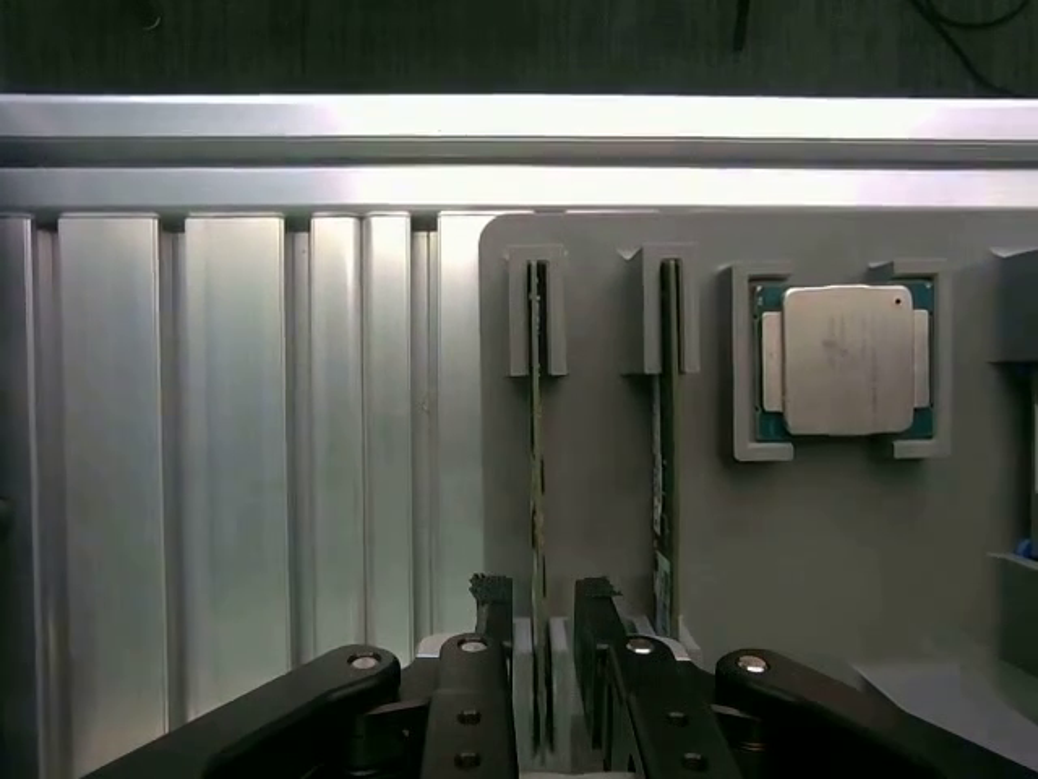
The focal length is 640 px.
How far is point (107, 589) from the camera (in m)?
0.20
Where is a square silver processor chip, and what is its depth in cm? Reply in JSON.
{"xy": [849, 336], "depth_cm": 18.2}
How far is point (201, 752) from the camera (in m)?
0.07
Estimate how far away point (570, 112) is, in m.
0.20
